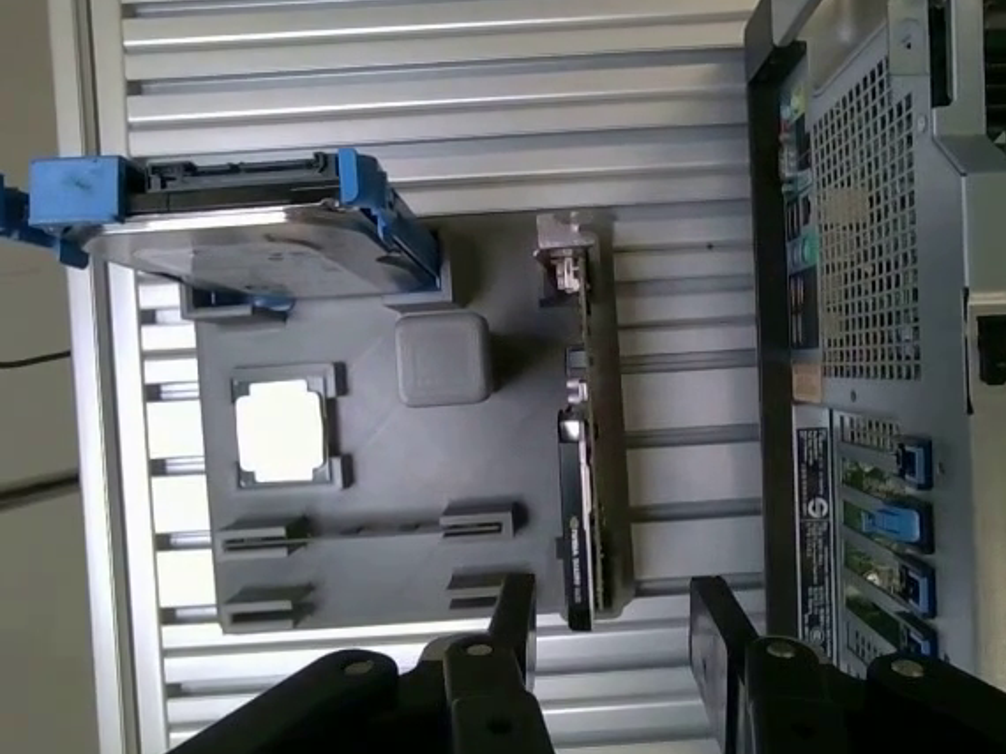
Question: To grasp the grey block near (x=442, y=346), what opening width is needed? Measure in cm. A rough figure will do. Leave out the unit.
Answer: 3

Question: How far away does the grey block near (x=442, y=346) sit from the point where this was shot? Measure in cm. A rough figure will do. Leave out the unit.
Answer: 22

